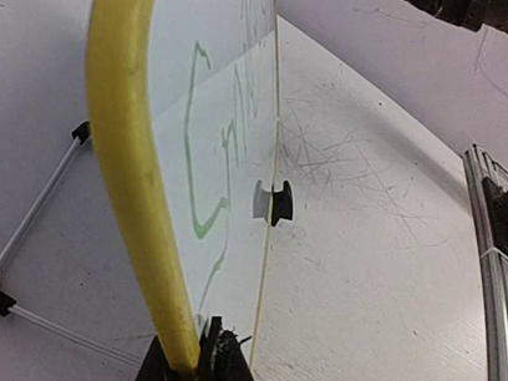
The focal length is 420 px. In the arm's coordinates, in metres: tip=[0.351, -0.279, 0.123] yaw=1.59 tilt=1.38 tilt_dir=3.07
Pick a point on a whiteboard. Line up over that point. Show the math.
Whiteboard: at (189, 126)
Going straight down, the gripper lands at: (198, 346)
Error right in the image ≈ -0.023 m
Error up in the image ≈ 0.019 m
Image right, in the arm's axes = (cos(yaw), sin(yaw)) = (cos(1.59), sin(1.59)) = (-0.019, 1.000)
Image up, in the arm's axes = (-sin(yaw), cos(yaw)) = (-1.000, -0.019)
Move = error right × image right + error up × image up = -0.023 × (-0.019, 1.000) + 0.019 × (-1.000, -0.019) = (-0.019, -0.023) m
Goal = tip + move = (0.351, -0.279) + (-0.019, -0.023) = (0.332, -0.302) m
Length of the move = √((-0.019)² + (-0.023)²) = 0.030 m
Lined up before the move (within 0.02 m)? 0.030 ≥ 0.02, so no
